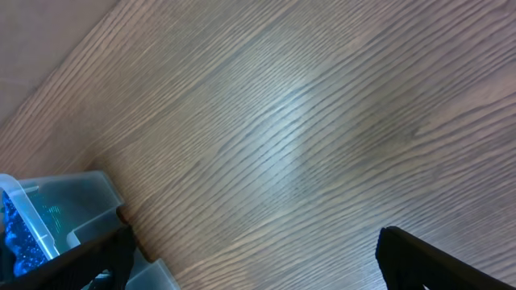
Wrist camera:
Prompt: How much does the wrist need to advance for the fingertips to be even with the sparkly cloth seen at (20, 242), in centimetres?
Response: Around 15.5 centimetres to go.

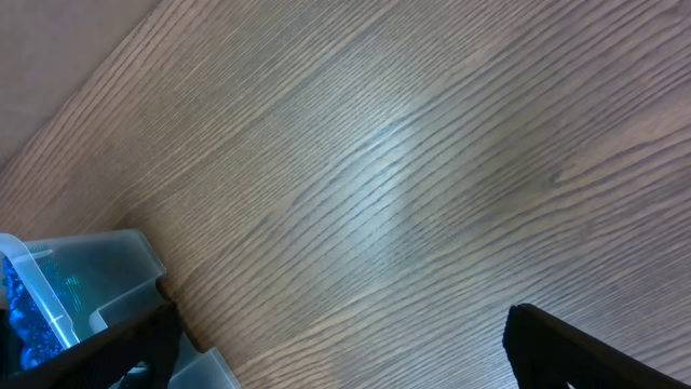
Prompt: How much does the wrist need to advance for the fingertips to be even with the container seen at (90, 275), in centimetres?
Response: Around 19.5 centimetres to go.

